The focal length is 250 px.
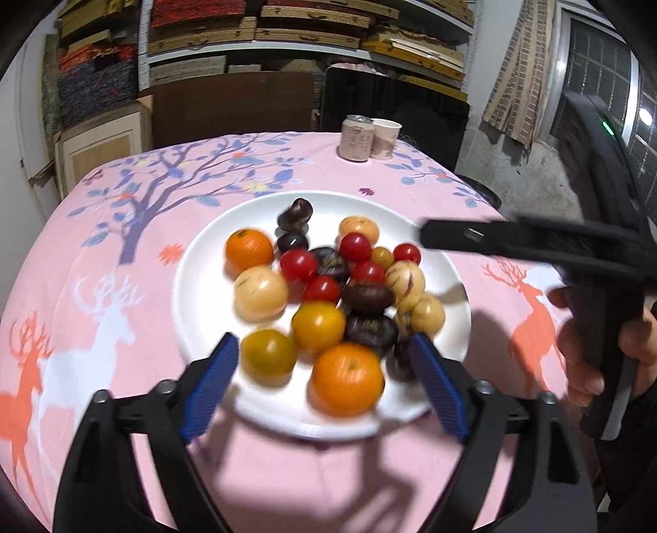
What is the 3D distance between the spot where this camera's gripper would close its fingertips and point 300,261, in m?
0.078

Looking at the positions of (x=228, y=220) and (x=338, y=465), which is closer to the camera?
(x=338, y=465)

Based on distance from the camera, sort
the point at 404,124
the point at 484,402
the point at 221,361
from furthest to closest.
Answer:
the point at 404,124, the point at 221,361, the point at 484,402

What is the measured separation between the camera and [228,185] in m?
0.356

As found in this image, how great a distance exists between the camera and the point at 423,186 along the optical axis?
0.439 meters

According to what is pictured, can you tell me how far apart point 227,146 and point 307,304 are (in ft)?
1.477

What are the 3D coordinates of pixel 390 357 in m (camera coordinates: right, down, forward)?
(0.053, 0.070, 0.189)

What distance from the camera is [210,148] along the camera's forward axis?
455 mm

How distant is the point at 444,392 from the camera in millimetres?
75

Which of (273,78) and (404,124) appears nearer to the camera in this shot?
(273,78)

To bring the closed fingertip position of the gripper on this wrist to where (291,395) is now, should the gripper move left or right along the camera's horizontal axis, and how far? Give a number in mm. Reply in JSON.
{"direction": "left", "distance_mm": 23}

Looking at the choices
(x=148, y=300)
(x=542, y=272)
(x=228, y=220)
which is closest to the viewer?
(x=148, y=300)

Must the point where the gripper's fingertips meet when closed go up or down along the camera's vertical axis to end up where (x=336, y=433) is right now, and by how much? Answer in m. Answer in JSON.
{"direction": "down", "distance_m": 0.056}

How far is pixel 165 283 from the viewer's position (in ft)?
0.700

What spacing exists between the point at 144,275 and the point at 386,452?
274 mm

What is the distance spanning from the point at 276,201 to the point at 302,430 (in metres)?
0.234

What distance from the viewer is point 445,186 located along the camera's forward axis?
0.453m

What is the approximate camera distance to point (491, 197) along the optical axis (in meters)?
1.254

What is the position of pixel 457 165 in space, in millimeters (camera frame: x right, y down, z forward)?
(977, -773, 1562)

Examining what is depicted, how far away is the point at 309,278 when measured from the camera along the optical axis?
0.197m

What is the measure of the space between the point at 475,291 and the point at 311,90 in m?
1.261

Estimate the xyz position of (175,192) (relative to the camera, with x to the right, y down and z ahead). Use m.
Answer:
(-0.229, -0.119, 0.325)

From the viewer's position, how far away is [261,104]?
1035mm

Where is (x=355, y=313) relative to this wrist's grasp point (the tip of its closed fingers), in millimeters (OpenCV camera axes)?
(23, -2, 57)

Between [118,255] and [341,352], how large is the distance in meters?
0.276

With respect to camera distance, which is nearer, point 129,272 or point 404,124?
point 129,272

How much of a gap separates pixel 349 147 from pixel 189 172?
0.311 metres
